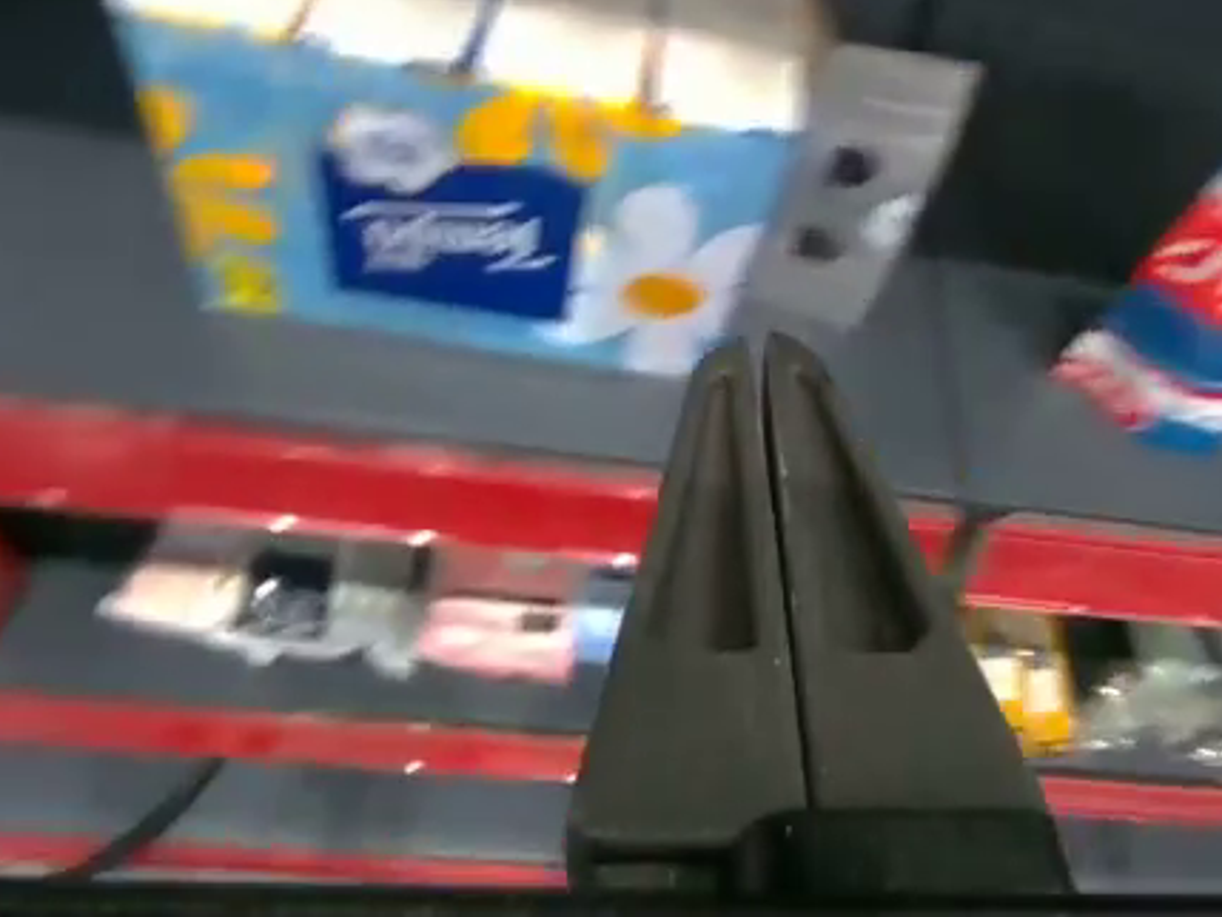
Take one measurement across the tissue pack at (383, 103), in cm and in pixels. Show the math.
Real size: about 20.1 cm
Edge pixels: (132, 65), (788, 165)
Size in pixels = sqrt((788 - 132)^2 + (165 - 65)^2) = 664 px
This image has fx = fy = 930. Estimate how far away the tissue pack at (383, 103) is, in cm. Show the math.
Depth = focal length * real size / size in pixels = 930 * 20.1 / 664 = 28.2 cm
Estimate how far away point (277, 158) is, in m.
0.30
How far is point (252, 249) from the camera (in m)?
0.34
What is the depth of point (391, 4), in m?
0.28
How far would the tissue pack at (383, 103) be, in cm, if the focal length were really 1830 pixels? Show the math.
Depth = focal length * real size / size in pixels = 1830 * 20.1 / 664 = 55.4 cm
